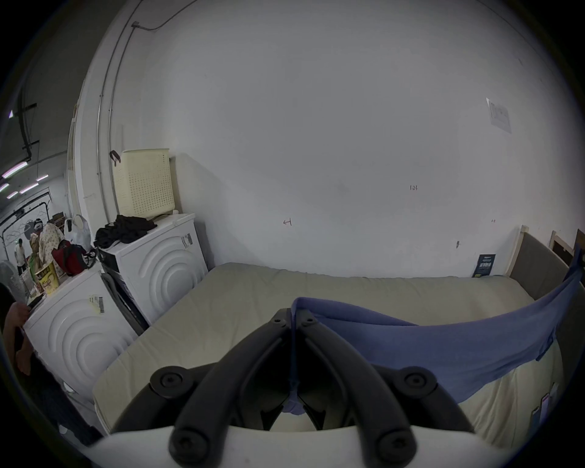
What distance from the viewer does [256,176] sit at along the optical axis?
0.897 meters

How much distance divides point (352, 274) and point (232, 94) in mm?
1251

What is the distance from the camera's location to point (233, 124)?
2.681 feet

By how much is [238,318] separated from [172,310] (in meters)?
0.344

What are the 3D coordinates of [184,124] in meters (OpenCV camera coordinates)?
(-0.762, -0.777, 0.898)

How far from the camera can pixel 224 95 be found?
0.756 m

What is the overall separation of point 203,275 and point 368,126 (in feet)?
4.305

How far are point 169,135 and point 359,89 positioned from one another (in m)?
1.323

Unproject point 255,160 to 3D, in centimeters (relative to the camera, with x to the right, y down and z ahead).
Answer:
(-20.1, -39.9, 86.3)

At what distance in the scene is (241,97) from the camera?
74.2cm

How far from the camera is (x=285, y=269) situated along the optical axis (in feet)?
3.428

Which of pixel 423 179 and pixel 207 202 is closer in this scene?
pixel 423 179

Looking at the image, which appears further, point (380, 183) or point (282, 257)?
point (282, 257)

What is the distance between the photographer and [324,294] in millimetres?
754

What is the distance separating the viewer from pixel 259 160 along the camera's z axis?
0.857 meters

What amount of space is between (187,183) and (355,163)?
3.627 ft

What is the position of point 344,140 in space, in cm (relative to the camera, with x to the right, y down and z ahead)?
(23.8, -43.6, 70.2)

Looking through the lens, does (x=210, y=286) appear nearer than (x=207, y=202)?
Yes

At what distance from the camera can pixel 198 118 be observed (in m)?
0.856

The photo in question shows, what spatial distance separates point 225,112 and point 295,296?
1075 millimetres

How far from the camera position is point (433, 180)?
625 mm
